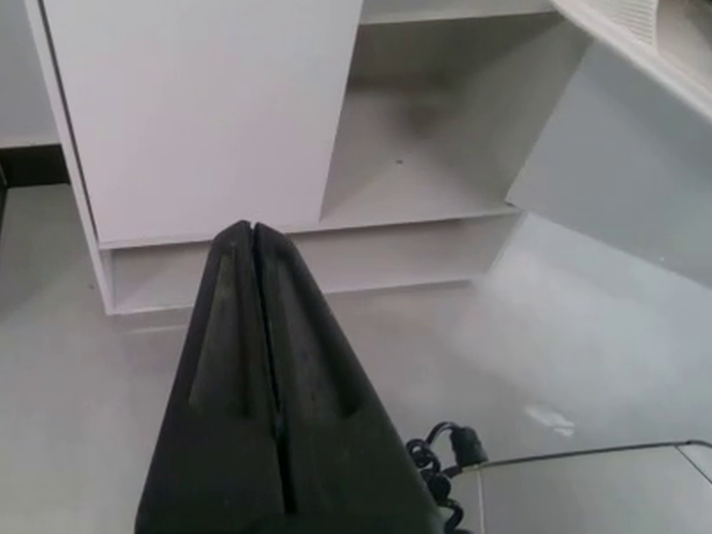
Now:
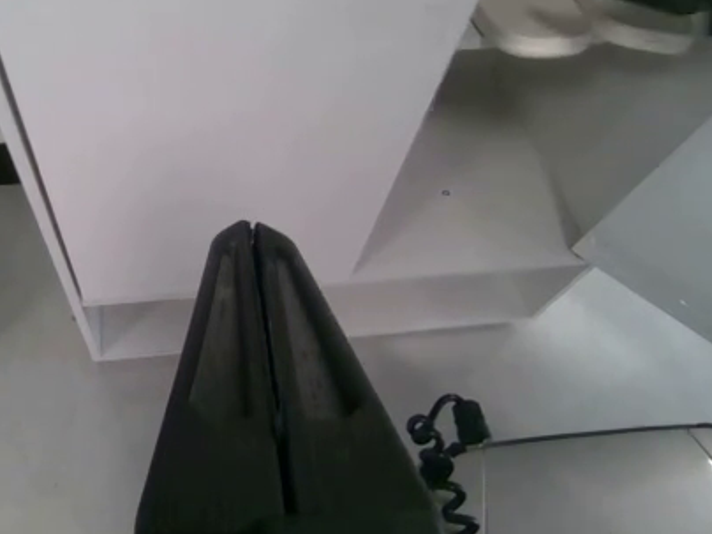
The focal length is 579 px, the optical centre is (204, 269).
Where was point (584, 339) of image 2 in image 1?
[535, 291]
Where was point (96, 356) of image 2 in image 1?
[109, 310]
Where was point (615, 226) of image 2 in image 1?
[531, 168]
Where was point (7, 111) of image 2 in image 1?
[49, 58]
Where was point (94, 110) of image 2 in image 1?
[110, 57]
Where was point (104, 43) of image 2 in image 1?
[117, 3]
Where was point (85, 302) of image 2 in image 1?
[101, 244]
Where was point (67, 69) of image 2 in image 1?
[92, 24]
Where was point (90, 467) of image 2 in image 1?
[107, 400]
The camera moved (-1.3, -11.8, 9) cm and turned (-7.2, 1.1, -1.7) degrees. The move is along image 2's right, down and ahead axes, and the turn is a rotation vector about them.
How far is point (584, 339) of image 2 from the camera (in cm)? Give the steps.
Same point in image 1: (535, 291)
Lens distortion: small
Without the rotation = (535, 291) rotated by (7.2, -1.1, 1.7) degrees = (521, 228)
Disparity in y = 228 - 339 = -111 px
Pixels from centre = 228 - 269 = -41 px
Depth = (focal length * move down - pixels from centre * move ahead) / disparity = (579 * (-11.8) - (-41) * 9) / (-111) = (-6832.2 - (-369)) / (-111) = -6463.2 / (-111) = 58.2 cm
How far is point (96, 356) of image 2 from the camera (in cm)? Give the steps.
Same point in image 1: (109, 310)
Lens distortion: small
Without the rotation = (109, 310) rotated by (7.2, -1.1, 1.7) degrees = (98, 234)
Disparity in y = 234 - 356 = -122 px
Pixels from centre = 234 - 269 = -35 px
Depth = (focal length * move down - pixels from centre * move ahead) / disparity = (579 * (-11.8) - (-35) * 9) / (-122) = (-6832.2 - (-315)) / (-122) = -6517.2 / (-122) = 53.4 cm
